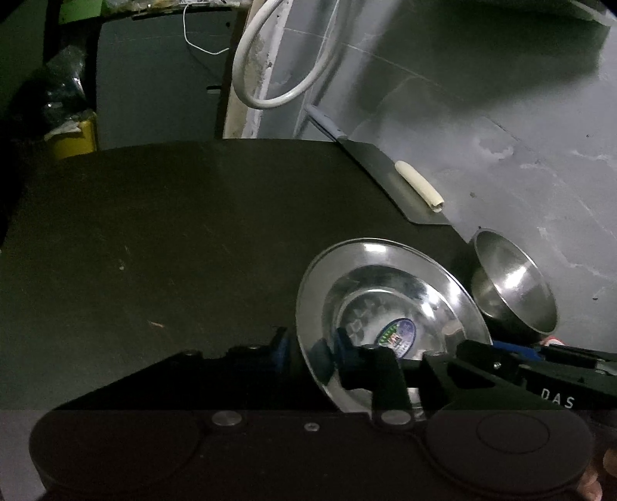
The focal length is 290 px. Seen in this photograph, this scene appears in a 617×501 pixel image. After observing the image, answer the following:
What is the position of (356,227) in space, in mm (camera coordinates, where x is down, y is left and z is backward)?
(-36, -40, -272)

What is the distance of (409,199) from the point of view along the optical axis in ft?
1.11

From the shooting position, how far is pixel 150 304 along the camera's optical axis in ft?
0.53

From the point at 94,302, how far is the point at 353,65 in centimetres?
50.8

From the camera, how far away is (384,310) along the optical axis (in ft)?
0.65

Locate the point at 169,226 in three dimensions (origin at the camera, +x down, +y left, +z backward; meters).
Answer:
(-0.031, 0.113, -0.205)

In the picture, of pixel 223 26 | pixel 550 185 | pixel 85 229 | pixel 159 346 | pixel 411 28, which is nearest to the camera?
pixel 159 346

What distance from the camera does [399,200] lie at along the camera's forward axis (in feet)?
1.08

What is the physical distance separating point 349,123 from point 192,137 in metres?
0.65

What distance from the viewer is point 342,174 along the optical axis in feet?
1.10

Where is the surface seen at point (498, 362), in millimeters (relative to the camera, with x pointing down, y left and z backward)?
(58, -110, -140)

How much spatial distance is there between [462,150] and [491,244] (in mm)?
133

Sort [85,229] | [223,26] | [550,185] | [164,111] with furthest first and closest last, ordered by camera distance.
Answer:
[164,111] → [223,26] → [550,185] → [85,229]

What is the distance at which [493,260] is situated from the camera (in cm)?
25.1

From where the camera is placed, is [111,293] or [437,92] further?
[437,92]

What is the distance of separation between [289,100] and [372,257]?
0.41 metres

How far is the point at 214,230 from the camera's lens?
217 millimetres

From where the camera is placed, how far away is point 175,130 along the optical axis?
0.81 metres

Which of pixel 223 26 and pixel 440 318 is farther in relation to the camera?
pixel 223 26

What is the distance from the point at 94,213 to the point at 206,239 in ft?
0.35

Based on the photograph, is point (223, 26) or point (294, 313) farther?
point (223, 26)

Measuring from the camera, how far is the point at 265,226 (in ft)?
0.78

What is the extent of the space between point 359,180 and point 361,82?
22.2 cm
